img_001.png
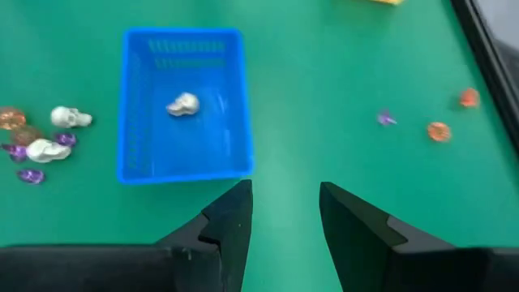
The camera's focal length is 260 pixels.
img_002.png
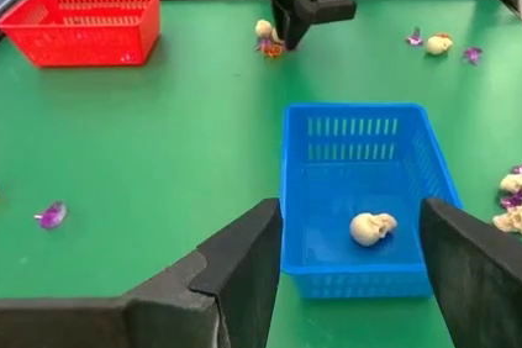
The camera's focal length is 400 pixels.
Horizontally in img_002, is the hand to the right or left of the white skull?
left
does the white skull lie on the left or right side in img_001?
left
